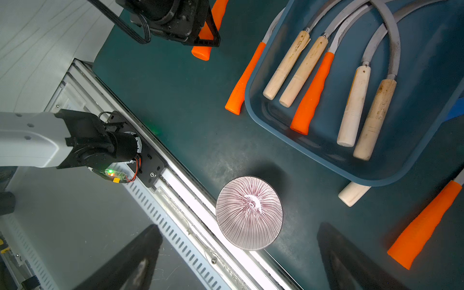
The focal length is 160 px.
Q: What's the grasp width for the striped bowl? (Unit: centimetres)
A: about 11.4cm
